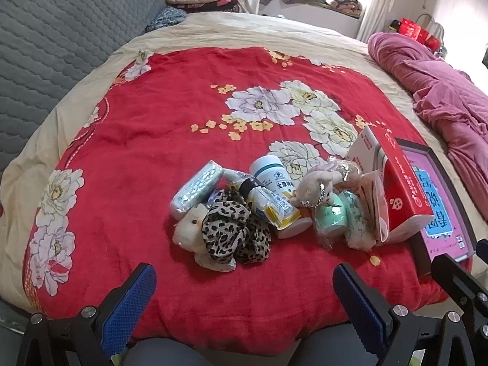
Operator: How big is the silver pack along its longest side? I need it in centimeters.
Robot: Roughly 8 cm.
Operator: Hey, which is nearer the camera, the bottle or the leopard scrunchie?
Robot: The leopard scrunchie is nearer the lens.
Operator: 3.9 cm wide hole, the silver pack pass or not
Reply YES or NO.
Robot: YES.
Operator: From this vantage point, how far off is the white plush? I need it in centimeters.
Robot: Roughly 23 cm from the viewpoint.
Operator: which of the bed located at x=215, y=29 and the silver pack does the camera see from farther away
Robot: Looks like the bed.
